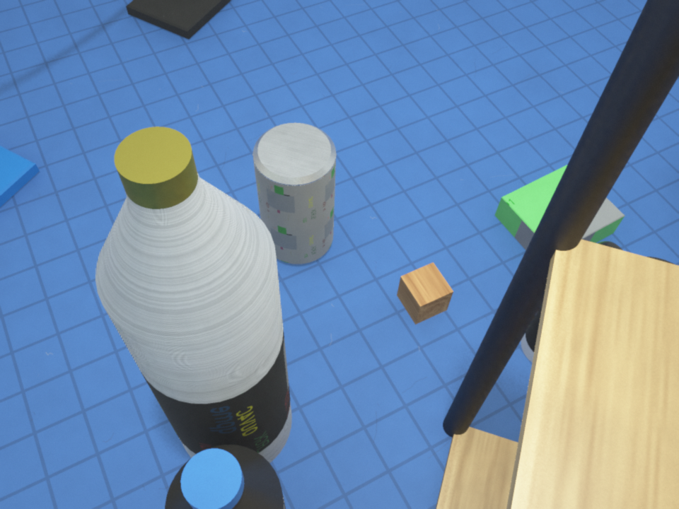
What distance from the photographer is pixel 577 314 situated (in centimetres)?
27.0

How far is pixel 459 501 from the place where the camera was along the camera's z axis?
1.561ft

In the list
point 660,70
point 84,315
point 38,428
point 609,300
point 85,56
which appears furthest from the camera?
point 85,56

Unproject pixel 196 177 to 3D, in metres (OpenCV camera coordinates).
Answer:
(-0.059, -0.031, 0.264)

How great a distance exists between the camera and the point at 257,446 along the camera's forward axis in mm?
447

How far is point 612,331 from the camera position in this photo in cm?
26.6

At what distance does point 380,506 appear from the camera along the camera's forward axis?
0.480 metres

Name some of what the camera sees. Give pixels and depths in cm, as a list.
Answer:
- can (296, 190): 50.1 cm

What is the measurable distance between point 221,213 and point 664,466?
202 mm

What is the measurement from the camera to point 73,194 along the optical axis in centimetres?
63.3

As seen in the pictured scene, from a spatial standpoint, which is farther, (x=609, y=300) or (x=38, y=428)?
(x=38, y=428)

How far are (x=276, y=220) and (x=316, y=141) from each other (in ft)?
0.246

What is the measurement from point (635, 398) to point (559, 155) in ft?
1.548

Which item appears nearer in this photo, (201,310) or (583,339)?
(583,339)

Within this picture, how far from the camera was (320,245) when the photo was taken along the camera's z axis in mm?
578

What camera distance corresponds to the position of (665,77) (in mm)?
205

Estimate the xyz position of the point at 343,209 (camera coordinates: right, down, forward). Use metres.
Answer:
(0.004, -0.044, 0.632)

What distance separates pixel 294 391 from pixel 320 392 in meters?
0.021
